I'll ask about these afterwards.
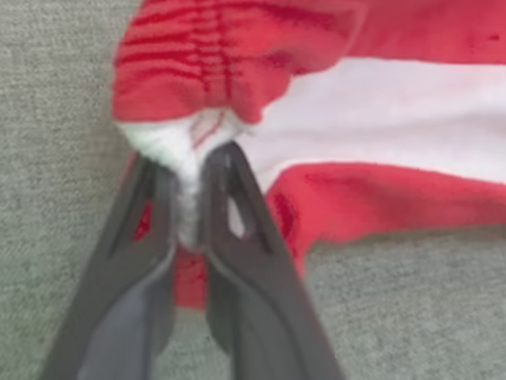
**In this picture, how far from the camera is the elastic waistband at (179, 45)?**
Around 9.3 cm.

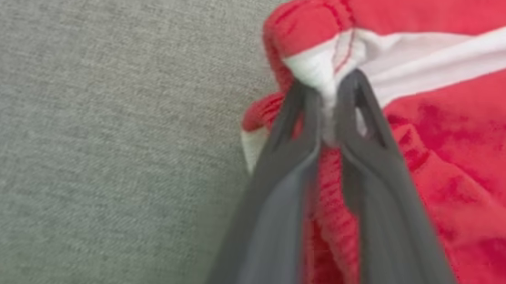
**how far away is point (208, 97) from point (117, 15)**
Around 4.3 cm.

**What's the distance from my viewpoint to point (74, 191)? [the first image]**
Around 13.4 cm.

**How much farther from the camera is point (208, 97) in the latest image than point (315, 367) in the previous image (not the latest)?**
8.4 cm.

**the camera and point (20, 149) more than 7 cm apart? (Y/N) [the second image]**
Y.

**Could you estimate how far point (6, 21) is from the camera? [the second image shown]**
Around 14.5 cm.

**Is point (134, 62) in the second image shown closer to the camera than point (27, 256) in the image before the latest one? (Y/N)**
N.

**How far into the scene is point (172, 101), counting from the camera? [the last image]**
Around 15.0 cm.

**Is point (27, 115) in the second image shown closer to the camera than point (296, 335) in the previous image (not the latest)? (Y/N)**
N.

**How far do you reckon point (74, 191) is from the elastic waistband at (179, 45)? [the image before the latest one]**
Around 5.4 cm.

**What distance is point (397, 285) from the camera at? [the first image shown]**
Around 15.9 cm.

